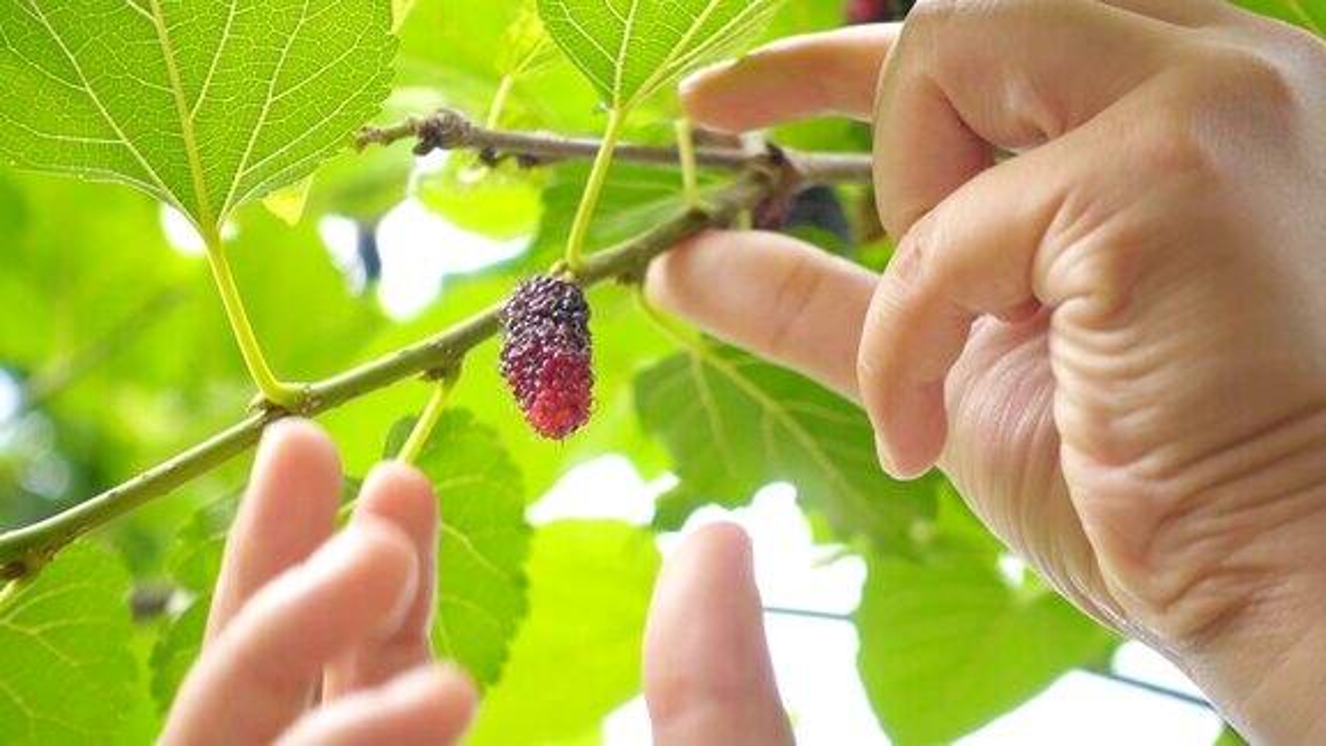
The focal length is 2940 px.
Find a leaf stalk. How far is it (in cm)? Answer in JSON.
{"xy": [247, 330], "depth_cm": 41.6}
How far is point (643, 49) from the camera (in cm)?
43.8
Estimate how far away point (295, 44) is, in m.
0.406
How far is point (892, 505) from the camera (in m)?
0.539
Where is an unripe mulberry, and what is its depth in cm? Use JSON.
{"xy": [549, 355], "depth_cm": 41.6}
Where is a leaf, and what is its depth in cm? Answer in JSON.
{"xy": [772, 443], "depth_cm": 54.8}
